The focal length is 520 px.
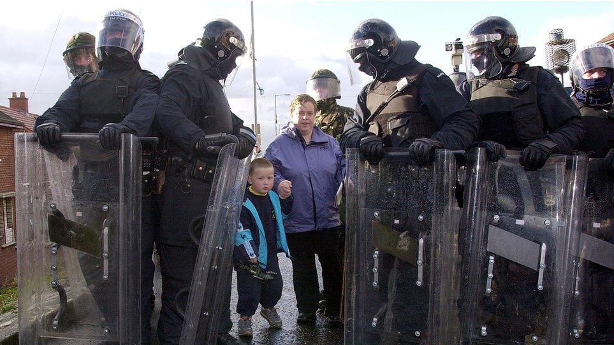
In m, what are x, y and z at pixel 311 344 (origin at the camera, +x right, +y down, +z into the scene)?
(0.03, 1.25, 3.76)

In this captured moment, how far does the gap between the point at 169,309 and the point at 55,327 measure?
644 mm

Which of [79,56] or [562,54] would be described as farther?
[562,54]

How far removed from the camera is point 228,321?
3493 millimetres

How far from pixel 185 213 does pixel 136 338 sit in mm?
778

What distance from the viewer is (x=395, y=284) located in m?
2.95

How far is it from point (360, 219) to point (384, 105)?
786mm

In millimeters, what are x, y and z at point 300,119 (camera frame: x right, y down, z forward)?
(-52, -436, 4247)

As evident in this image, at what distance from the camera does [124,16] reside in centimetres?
351

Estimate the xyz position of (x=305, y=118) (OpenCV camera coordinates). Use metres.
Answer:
(-0.02, -0.44, 4.25)

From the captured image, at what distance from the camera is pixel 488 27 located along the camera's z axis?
347cm

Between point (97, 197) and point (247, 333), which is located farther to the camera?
point (247, 333)

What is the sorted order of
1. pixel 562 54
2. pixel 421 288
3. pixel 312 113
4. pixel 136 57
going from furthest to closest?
pixel 562 54 → pixel 312 113 → pixel 136 57 → pixel 421 288

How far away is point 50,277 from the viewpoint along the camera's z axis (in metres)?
2.98

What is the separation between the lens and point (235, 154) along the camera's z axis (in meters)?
3.23

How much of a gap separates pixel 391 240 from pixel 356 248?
0.24 m

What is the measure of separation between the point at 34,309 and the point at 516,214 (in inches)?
109

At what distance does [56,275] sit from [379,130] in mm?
2124

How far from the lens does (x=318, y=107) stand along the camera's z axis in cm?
555

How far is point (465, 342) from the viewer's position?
9.34 ft

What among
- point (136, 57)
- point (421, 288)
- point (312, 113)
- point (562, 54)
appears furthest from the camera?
point (562, 54)

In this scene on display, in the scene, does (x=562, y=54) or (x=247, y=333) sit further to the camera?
(x=562, y=54)

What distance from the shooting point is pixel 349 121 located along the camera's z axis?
12.0 feet
